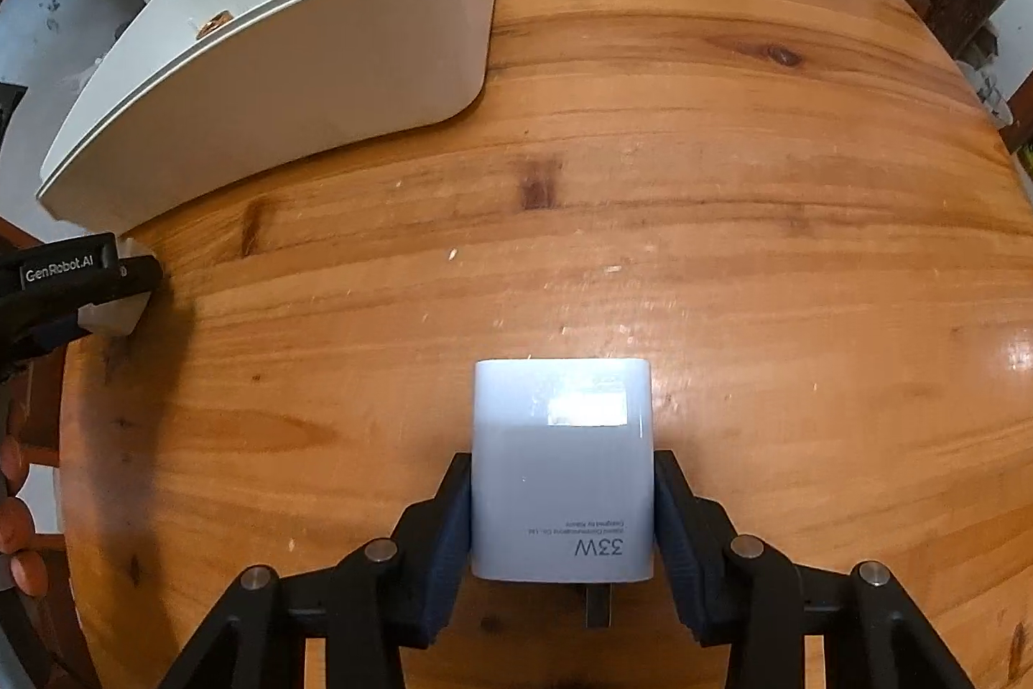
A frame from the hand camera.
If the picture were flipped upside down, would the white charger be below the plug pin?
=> yes
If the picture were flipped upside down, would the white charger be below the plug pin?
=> yes
